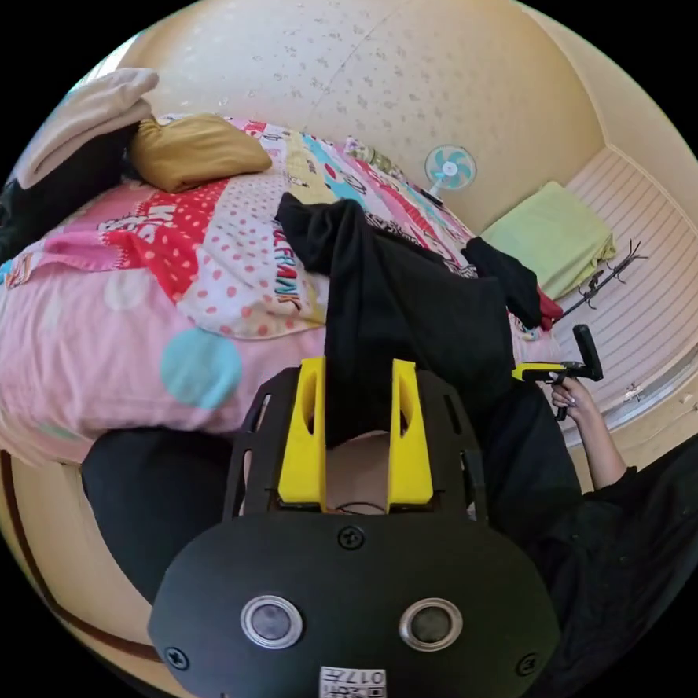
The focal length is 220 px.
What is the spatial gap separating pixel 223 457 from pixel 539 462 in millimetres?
570

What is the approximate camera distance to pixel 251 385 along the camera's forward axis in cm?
18.7

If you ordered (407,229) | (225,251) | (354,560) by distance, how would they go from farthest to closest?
(407,229)
(225,251)
(354,560)

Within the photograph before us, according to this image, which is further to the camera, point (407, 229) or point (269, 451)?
point (407, 229)

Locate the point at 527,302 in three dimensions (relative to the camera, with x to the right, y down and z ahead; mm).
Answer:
(693, -196, 685)

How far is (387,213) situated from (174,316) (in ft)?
2.28

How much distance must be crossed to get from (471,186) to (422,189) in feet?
2.07

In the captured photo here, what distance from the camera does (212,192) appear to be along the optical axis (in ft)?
0.96

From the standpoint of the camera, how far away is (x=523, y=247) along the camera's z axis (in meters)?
1.74

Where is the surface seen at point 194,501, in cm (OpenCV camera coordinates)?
(-12.4, 11.6, 12.4)

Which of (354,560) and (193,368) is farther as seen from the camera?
(193,368)

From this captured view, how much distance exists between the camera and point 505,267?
71.5 centimetres

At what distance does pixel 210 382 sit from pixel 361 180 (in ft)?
3.15

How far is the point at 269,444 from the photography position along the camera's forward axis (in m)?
0.07

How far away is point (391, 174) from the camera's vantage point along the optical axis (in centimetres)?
129.6

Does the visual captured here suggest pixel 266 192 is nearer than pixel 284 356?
No

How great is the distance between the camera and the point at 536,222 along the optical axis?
5.258 ft

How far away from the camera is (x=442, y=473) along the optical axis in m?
0.06

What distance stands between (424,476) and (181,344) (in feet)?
0.65

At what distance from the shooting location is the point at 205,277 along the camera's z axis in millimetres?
177

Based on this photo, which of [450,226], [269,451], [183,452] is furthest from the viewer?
[450,226]

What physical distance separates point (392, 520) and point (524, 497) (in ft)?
1.56

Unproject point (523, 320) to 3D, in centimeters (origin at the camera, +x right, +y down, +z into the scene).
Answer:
(68.7, -12.6, 70.8)
